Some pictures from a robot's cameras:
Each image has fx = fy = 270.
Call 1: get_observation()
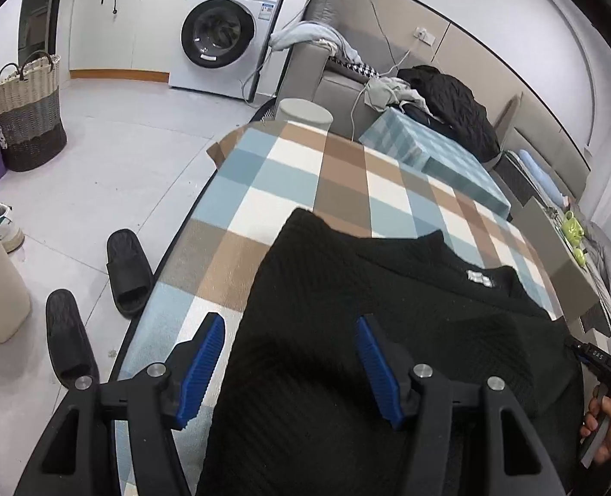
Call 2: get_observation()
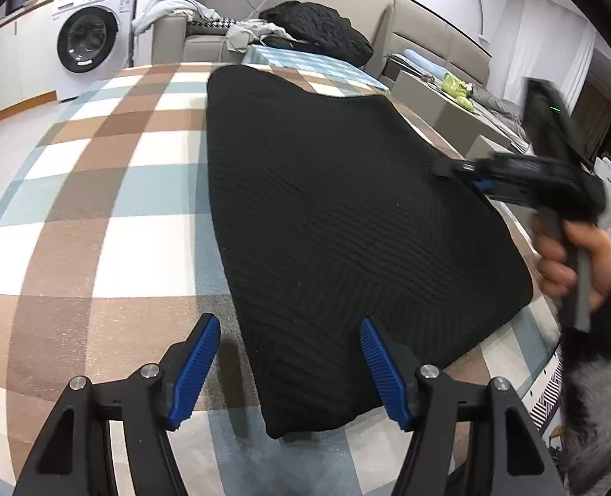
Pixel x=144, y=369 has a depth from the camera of 2.7 inches.
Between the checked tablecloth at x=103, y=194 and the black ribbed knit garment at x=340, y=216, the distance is 7.8 inches.
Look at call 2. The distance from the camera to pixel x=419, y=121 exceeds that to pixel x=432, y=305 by 14.6 inches.
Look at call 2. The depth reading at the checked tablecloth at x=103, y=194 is 6.8 inches.
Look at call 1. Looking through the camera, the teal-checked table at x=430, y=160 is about 35.9 inches away.
